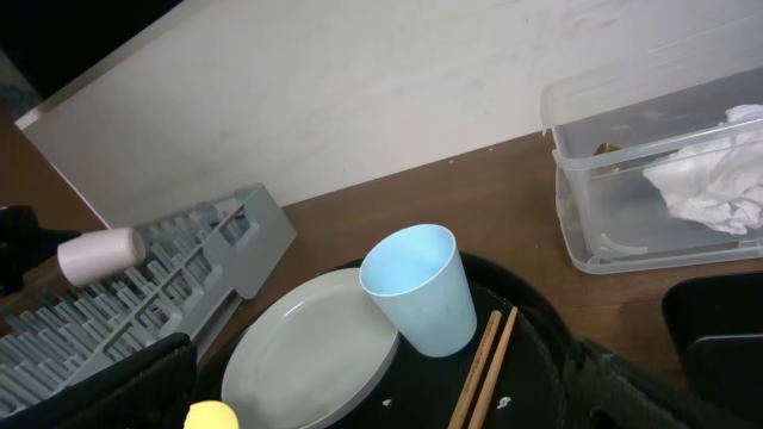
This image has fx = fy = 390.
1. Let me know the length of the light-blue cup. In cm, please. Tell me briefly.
Physically, the light-blue cup is about 10.2 cm in length.
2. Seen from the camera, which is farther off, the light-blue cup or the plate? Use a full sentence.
Ranking the light-blue cup and the plate by depth, the farther comes out as the plate.
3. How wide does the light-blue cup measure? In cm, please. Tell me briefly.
The light-blue cup is roughly 6.5 cm across.
